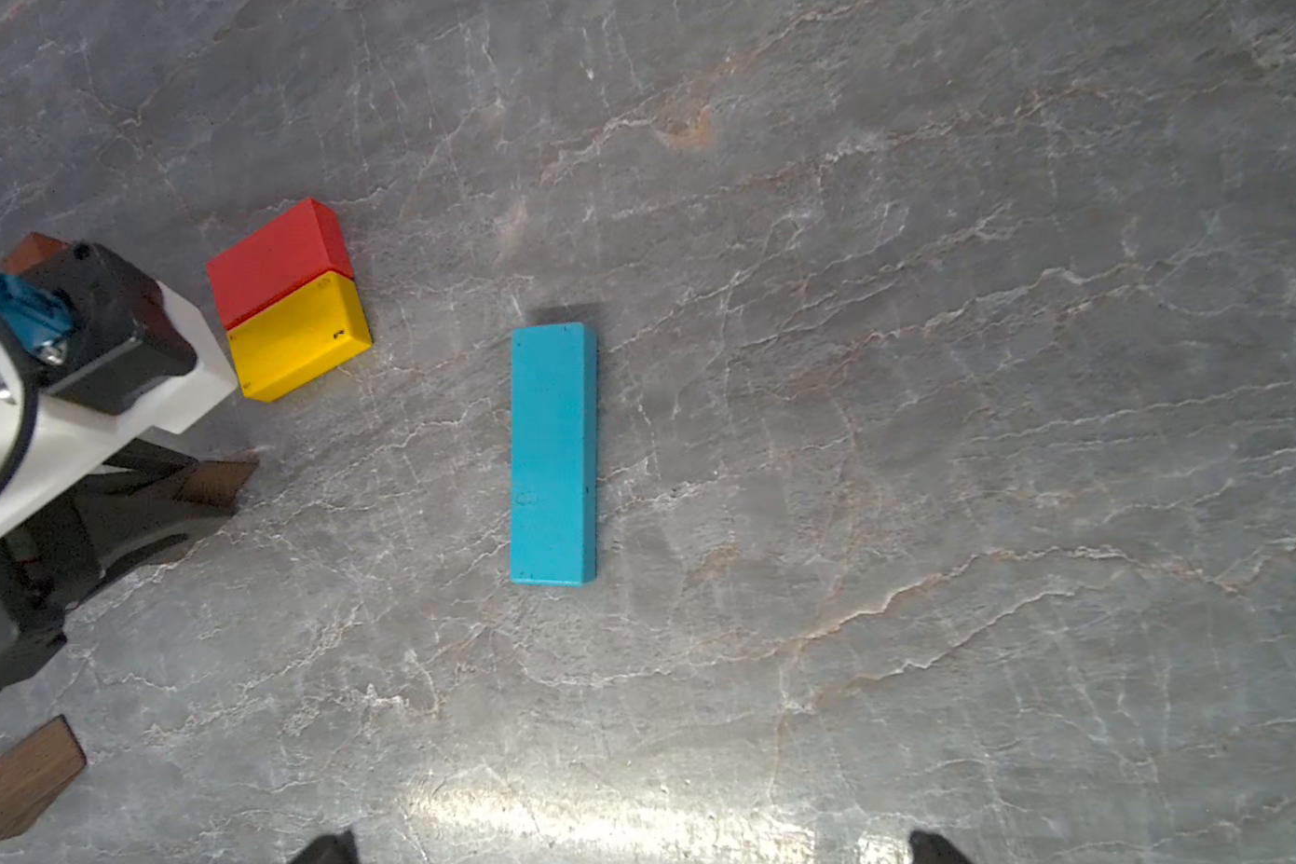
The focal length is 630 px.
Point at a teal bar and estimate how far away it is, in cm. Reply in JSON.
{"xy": [553, 451], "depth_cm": 23.1}
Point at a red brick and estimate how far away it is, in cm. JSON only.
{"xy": [277, 258], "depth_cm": 25.9}
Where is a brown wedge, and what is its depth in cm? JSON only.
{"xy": [18, 782], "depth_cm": 30.7}
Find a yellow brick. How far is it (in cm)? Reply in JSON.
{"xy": [302, 342], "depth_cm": 25.6}
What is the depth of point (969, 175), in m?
0.207
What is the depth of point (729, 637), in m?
0.229
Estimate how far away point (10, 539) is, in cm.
18.2
